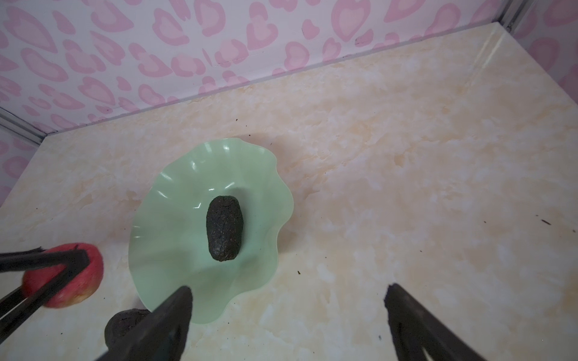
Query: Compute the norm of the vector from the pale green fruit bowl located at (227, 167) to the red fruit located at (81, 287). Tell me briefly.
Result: Best guess: 20.2 cm.
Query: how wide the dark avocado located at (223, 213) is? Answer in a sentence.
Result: My estimate is 4.7 cm.
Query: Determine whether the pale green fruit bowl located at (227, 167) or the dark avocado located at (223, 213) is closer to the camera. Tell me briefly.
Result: The dark avocado, by the look of it.
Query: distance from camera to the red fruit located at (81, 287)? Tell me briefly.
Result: Around 18.6 cm.
